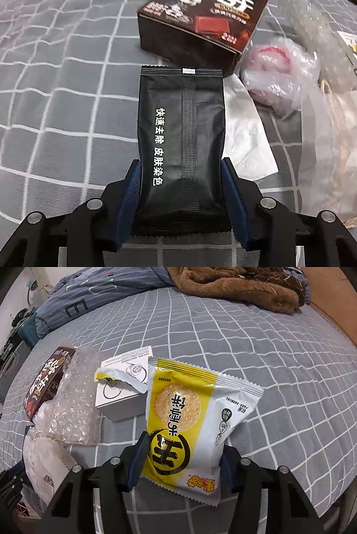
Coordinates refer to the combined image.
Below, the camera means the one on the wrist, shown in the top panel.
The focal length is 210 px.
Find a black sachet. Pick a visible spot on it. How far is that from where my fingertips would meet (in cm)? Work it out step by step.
Where the fingertips would meet: at (179, 170), depth: about 13.1 cm
Black sachet: at (181, 144), depth: about 12.6 cm
Ahead = object depth - fingertip depth = 12.6 - 13.1 = -0.5 cm
Right of the fingertips: about 0.1 cm
Down from the fingertips: about -1.7 cm
Distance = sqrt(ahead^2 + right^2 + down^2) = sqrt((-0.5)^2 + 0.1^2 + (-1.7)^2) = 1.8 cm
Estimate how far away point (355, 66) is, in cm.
16.9
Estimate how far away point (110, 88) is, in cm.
16.3
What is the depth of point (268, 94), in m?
0.13
